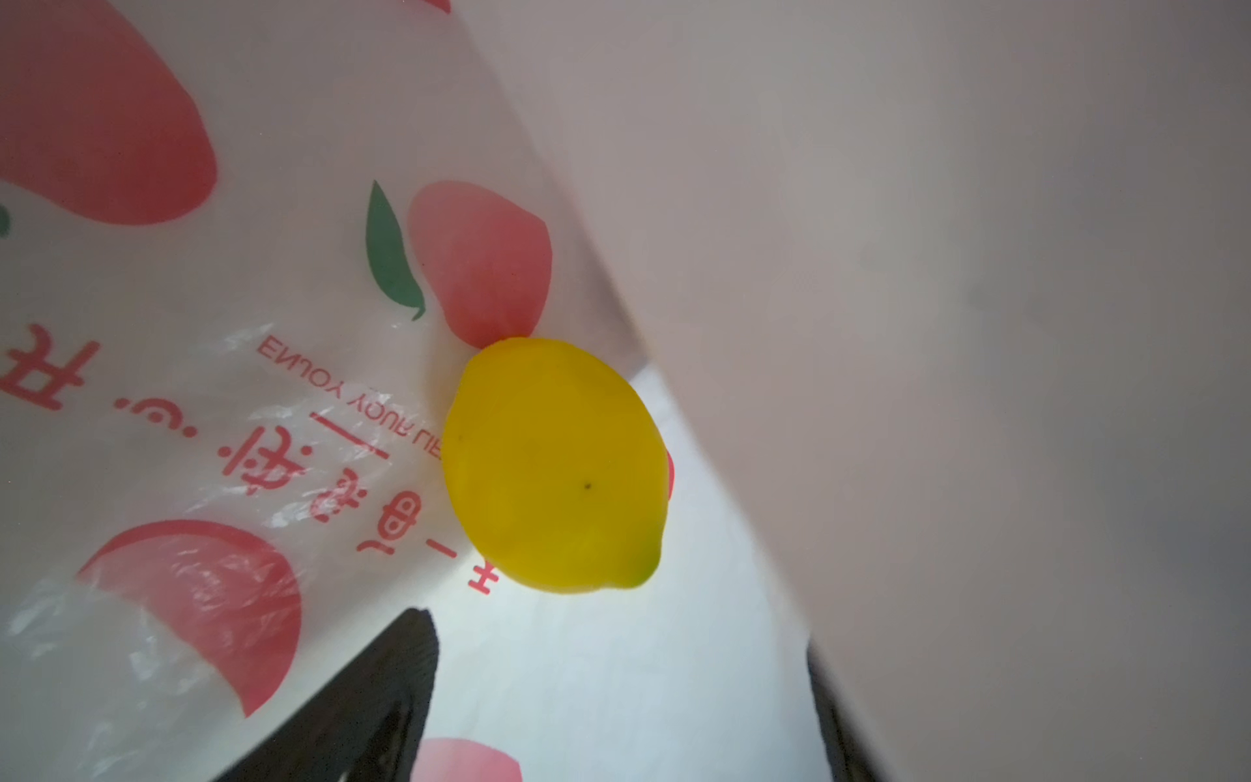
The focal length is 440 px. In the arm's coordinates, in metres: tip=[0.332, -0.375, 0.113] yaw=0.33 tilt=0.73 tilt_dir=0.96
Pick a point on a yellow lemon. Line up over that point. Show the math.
Yellow lemon: pixel (554, 466)
Spot straight below the gripper: (539, 572)
Gap right in the picture ≈ 0.005 m
Gap up in the picture ≈ 0.028 m
Picture right, in the arm's axes = (cos(yaw), sin(yaw)) = (cos(0.33), sin(0.33)) = (0.946, 0.324)
Picture up, in the arm's axes = (-sin(yaw), cos(yaw)) = (-0.324, 0.946)
Move = gap right × picture right + gap up × picture up = 0.005 × (0.946, 0.324) + 0.028 × (-0.324, 0.946) = (-0.004, 0.028) m
New position = tip + move = (0.332, -0.375) + (-0.004, 0.028) = (0.328, -0.347) m
Distance to move = √((-0.004)² + 0.028²) = 0.028 m
Already lined up (within 0.02 m)? 0.028 ≥ 0.02, so no
